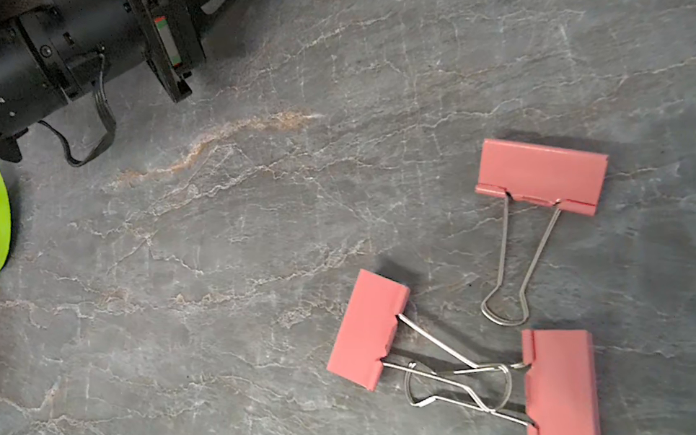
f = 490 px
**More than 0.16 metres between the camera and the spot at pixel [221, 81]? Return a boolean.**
True

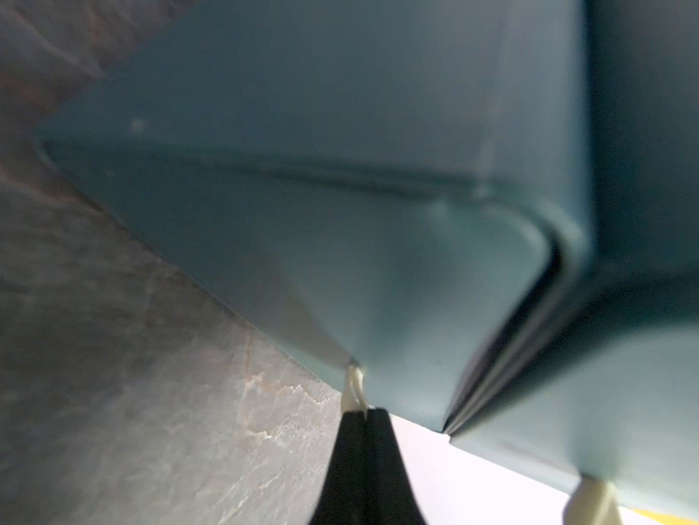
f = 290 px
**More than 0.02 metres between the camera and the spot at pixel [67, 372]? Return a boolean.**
True

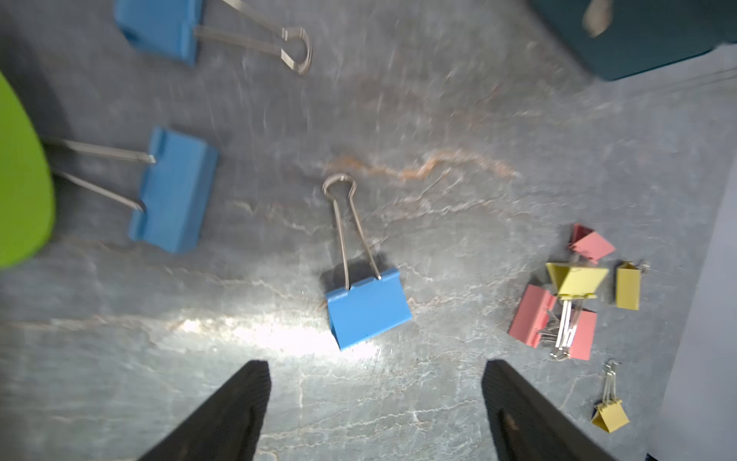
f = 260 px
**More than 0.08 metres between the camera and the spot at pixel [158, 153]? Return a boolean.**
True

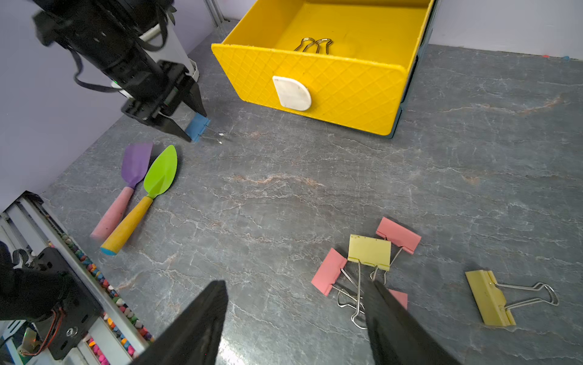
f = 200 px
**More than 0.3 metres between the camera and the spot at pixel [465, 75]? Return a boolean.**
True

